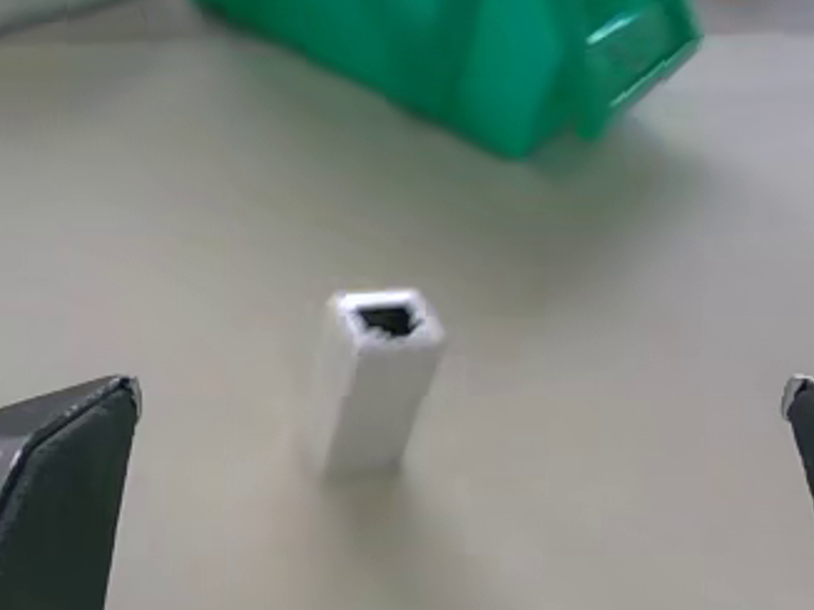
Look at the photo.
The width across the coupler works out to 0.9 inches.
